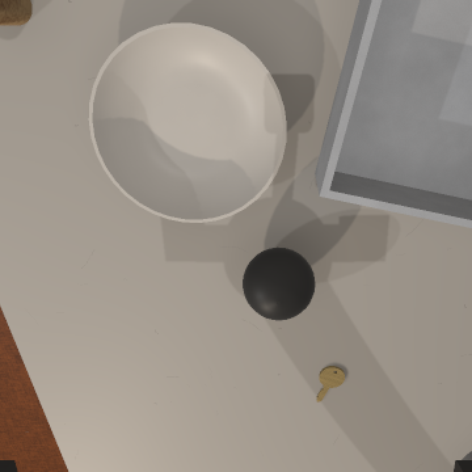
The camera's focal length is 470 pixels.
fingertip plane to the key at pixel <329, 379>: 34.4 centimeters
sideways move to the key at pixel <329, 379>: right: 7.3 centimeters
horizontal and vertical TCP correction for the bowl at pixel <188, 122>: left: 6.4 centimeters, up: 3.3 centimeters
